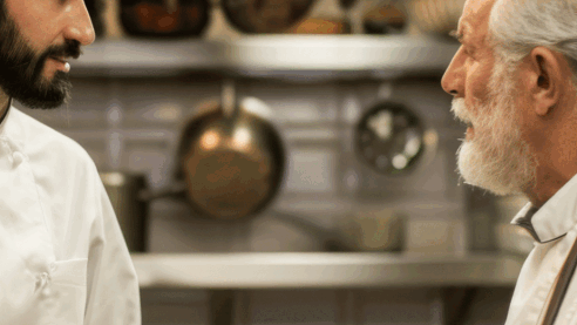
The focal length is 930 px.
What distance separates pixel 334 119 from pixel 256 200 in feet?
1.34

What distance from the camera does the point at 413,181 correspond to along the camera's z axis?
290 centimetres

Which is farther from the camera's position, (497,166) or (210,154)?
(210,154)

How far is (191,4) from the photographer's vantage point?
98.7 inches

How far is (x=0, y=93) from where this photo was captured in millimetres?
1327

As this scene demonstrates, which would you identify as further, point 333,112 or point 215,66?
point 333,112

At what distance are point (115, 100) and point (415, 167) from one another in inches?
36.7

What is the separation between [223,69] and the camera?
2441mm

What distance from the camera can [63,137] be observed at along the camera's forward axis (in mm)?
1506

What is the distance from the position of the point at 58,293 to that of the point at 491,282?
4.70 feet

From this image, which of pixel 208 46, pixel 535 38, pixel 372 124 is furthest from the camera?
pixel 372 124

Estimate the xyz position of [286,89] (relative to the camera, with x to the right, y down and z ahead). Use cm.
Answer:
(-1, -22, 288)

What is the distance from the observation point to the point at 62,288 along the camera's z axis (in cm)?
134

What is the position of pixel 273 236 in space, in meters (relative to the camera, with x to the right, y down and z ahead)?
(-0.05, 0.22, 2.82)

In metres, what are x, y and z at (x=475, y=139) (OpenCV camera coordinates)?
(0.26, -0.03, 1.31)

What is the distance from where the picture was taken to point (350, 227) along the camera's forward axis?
2.59 m

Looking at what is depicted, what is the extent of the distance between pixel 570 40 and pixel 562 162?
0.16m

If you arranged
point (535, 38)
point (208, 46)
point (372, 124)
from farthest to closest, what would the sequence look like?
1. point (372, 124)
2. point (208, 46)
3. point (535, 38)

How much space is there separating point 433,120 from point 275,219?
58cm

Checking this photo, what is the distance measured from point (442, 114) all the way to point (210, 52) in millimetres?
846

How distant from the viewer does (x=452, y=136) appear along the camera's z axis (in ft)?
9.57

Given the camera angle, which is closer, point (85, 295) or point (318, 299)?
point (85, 295)

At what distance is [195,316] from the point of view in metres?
2.78
